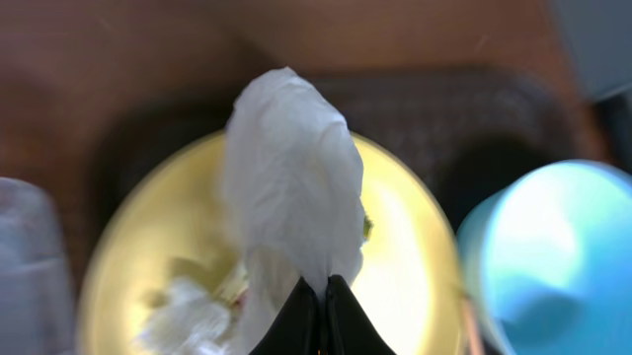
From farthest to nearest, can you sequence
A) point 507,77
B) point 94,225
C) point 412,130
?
1. point 507,77
2. point 412,130
3. point 94,225

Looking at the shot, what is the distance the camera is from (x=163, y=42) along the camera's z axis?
196mm

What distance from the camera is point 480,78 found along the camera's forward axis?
231mm

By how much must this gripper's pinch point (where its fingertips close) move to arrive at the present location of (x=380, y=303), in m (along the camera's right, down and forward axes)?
(0.037, 0.039, 0.091)

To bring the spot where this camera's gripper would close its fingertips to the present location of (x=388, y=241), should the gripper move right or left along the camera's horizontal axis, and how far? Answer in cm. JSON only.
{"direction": "right", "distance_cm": 4.3}

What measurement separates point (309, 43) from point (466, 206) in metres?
0.150

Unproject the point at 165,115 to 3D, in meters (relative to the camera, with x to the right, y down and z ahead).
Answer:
(-0.090, -0.037, 0.187)

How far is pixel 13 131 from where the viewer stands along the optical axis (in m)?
0.172

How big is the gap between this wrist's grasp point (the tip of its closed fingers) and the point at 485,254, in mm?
99

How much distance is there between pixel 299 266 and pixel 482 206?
5.57 inches

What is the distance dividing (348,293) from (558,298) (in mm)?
196

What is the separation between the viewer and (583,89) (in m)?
0.240

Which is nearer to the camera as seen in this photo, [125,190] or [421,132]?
[125,190]

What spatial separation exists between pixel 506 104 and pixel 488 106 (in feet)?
0.050

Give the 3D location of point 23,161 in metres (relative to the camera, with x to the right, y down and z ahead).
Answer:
(-0.158, -0.009, 0.170)

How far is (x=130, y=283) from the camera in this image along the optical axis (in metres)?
0.155

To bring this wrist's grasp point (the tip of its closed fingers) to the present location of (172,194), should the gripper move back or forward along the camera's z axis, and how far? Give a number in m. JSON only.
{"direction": "forward", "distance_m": 0.069}

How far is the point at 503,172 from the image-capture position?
22.1 cm

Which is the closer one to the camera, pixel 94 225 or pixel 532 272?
pixel 94 225

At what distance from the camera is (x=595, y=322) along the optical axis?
0.187m

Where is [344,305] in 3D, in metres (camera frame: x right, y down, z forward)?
(0.006, 0.029, 0.073)

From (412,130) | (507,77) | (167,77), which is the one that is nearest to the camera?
(167,77)

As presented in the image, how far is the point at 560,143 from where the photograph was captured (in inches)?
9.13

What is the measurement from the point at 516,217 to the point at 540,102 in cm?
9.3

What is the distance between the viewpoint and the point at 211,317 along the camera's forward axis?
154 mm

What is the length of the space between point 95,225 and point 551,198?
0.266 meters
